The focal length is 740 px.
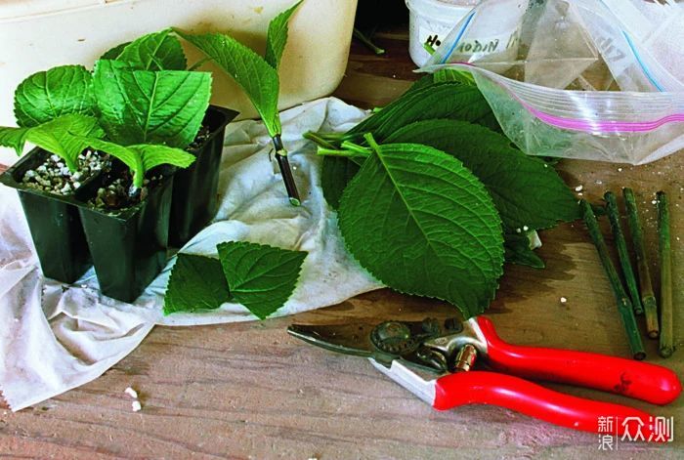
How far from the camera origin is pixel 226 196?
0.59 m

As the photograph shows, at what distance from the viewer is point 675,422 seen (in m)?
0.46

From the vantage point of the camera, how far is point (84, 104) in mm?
487

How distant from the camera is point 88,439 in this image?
44 cm

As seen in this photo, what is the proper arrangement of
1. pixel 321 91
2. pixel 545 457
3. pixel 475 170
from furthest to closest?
pixel 321 91 → pixel 475 170 → pixel 545 457

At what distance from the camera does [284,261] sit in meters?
0.52

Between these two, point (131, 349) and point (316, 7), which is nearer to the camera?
point (131, 349)

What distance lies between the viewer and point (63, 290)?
0.51 meters

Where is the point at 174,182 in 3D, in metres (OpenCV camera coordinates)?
(-0.12, -0.03, 0.51)

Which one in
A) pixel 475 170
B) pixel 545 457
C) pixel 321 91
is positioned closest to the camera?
pixel 545 457

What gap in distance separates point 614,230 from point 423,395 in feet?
0.71

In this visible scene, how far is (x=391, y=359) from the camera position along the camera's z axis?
46 cm

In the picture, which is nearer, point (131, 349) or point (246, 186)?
point (131, 349)

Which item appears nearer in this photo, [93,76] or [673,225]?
[93,76]

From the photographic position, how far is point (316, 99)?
2.24ft

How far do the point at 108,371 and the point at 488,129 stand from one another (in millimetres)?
317

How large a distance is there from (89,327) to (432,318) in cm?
23

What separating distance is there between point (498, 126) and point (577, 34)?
16 centimetres

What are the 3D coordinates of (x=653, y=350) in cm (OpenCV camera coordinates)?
(21, 8, 50)

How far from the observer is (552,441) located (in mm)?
447

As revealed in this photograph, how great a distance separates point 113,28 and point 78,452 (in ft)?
0.96

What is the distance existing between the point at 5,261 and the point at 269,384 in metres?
0.21

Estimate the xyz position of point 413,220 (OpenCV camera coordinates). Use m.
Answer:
(0.05, -0.01, 0.52)
